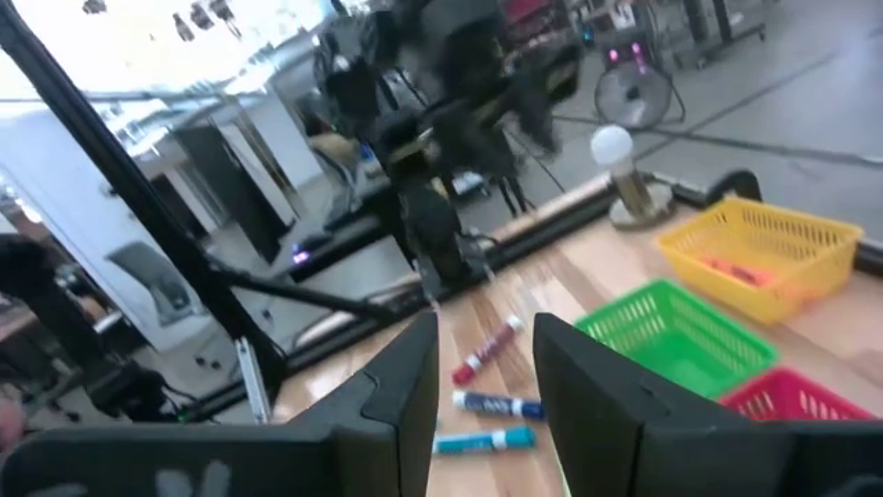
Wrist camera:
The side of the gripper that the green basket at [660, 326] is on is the right.
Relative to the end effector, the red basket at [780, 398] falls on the right.
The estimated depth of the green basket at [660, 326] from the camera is 0.47 m.
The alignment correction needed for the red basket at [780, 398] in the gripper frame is 0.23 m to the right and 0.16 m down.
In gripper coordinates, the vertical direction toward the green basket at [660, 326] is down.
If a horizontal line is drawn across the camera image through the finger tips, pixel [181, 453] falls below it.
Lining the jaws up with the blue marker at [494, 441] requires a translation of 0.04 m to the right and 0.27 m down.
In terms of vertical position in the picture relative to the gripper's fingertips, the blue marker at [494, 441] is further down.
